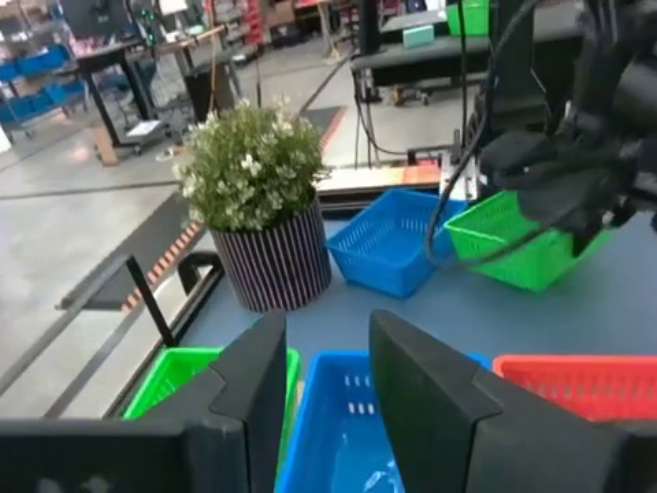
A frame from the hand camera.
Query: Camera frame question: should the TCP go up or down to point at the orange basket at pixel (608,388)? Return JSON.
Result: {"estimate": "down"}
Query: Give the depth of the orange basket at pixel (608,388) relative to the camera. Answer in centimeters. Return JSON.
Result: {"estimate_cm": 26.3}
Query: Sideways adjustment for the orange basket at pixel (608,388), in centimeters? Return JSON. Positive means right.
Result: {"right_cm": 18.1}
